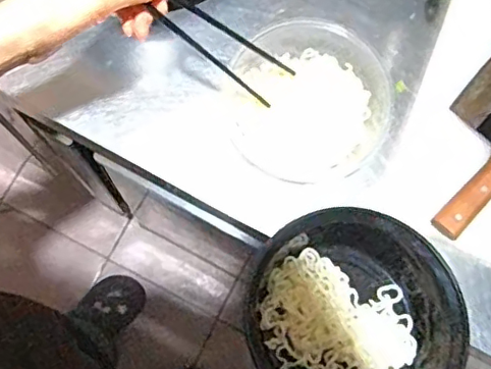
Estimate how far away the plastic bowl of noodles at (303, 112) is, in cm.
61.7
